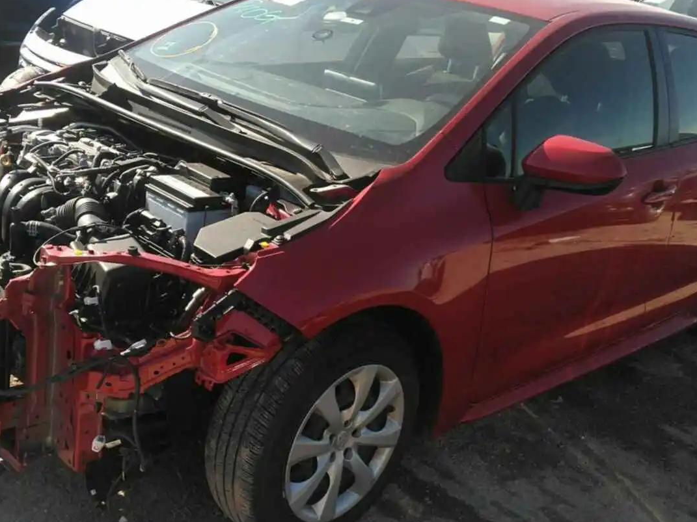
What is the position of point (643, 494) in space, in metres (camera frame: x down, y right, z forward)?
(0.93, 1.17, 3.79)

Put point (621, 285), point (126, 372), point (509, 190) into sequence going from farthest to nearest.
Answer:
point (621, 285), point (509, 190), point (126, 372)

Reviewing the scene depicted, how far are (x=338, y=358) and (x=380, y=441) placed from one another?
17.9 inches

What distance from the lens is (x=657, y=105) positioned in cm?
400

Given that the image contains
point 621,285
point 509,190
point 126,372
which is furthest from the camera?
point 621,285

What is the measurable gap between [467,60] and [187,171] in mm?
1118

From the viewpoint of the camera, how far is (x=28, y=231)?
9.57ft

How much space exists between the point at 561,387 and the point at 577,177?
69.4 inches

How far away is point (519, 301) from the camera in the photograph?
343 centimetres

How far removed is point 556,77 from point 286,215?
1.23 metres

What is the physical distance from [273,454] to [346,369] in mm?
337

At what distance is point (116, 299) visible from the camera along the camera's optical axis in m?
2.69

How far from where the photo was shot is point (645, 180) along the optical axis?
3860 millimetres

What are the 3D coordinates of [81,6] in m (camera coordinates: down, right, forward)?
(-2.17, -2.28, 7.95)

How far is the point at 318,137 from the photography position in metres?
3.28

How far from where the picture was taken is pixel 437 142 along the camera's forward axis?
3.14 metres

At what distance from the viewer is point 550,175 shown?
10.2 feet

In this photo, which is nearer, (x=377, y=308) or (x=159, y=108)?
(x=377, y=308)

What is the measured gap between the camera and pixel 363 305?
284 cm

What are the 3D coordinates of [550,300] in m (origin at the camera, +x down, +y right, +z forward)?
(0.15, 0.76, 3.58)

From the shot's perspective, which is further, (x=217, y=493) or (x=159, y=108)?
(x=159, y=108)

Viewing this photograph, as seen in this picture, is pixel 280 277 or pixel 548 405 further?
pixel 548 405

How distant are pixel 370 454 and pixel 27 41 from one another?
19.6 ft
